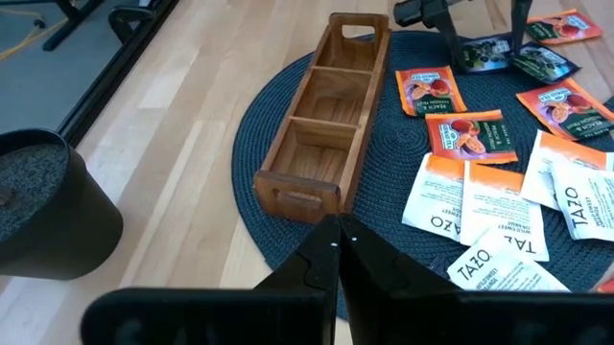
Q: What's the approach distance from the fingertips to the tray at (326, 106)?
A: 9.8 in.
